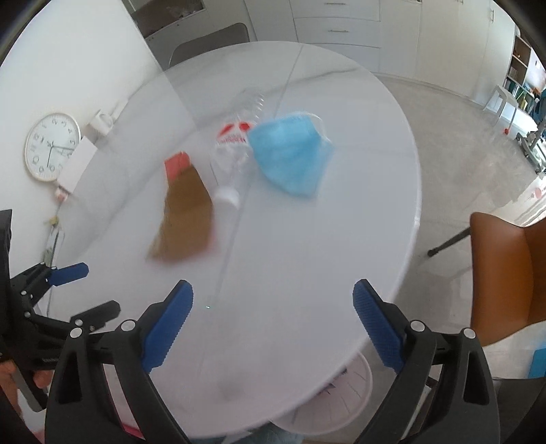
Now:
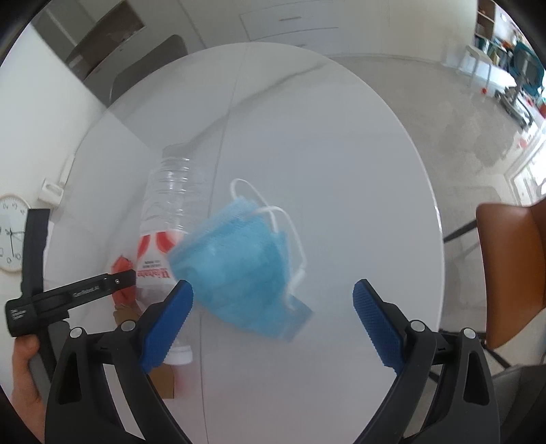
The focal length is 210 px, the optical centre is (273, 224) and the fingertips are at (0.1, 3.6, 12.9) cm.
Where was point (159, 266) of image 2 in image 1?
[238, 136]
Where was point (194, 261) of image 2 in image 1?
[266, 132]
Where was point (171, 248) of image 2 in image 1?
[248, 129]
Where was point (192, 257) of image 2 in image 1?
[266, 130]
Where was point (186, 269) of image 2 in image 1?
[260, 137]
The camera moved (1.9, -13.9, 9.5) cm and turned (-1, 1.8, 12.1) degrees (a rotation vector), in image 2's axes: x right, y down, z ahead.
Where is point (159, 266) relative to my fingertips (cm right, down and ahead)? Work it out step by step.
Match in image 1: (238, 136)
Lens distortion: too large to triangulate
Depth by eye ~ 15.2 cm
Right of the camera ~ -9.4 cm
Down from the camera ~ 3.4 cm
From the fingertips = (right, down, depth) - fingertips = (-9.4, 3.4, 15.2) - (0.1, 3.6, 12.9) = (-9.5, -0.2, 2.3) cm
Would the fingertips close on that exact spot? no
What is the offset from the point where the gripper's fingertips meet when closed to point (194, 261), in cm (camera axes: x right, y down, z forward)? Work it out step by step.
Match in image 1: (266, 132)
Lens distortion: too large to triangulate
Depth by eye ~ 13.9 cm
Right of the camera ~ -5.6 cm
Down from the camera ~ 2.6 cm
From the fingertips = (right, down, depth) - fingertips = (-5.6, 2.6, 13.9) - (0.1, 3.6, 12.9) = (-5.7, -1.0, 1.0) cm
Would the fingertips close on that exact spot? no
